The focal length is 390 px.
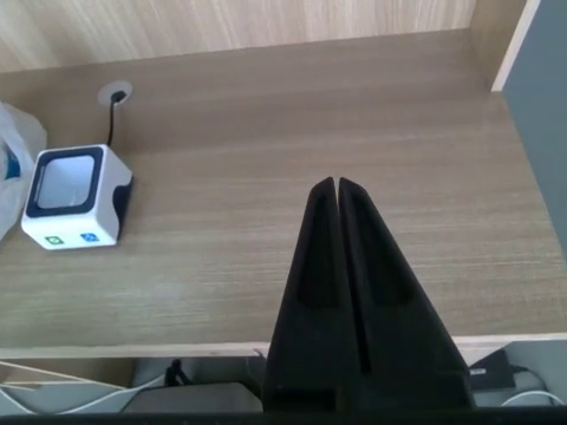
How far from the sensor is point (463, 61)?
54.6 cm

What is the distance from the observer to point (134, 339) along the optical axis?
409 millimetres

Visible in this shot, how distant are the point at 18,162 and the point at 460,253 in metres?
0.580

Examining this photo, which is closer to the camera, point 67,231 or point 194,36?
point 67,231

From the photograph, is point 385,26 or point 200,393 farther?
point 200,393

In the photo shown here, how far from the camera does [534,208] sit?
42.2cm

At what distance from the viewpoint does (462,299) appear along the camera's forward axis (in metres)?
0.385

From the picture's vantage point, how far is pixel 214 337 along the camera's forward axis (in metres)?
0.399

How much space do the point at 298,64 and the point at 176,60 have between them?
20.2 centimetres

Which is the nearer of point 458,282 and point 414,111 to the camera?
point 458,282

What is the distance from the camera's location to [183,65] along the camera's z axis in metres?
0.625

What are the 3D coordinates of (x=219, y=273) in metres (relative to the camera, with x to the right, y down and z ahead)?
(-0.071, 0.067, 0.433)

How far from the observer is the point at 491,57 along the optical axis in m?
0.508

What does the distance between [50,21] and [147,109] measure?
204 millimetres

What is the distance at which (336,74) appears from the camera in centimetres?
57.0

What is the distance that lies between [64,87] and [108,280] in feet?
1.208

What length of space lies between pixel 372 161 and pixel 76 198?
354 mm

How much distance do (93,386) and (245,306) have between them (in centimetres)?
87.7

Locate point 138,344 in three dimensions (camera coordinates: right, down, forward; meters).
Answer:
(-0.149, 0.136, 0.406)

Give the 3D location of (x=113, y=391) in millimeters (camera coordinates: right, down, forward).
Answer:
(-451, 478, 1048)

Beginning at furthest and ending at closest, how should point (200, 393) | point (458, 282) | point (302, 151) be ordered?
point (200, 393) > point (302, 151) > point (458, 282)

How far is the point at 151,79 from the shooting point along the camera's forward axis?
61.8cm

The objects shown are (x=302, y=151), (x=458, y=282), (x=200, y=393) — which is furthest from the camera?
(x=200, y=393)
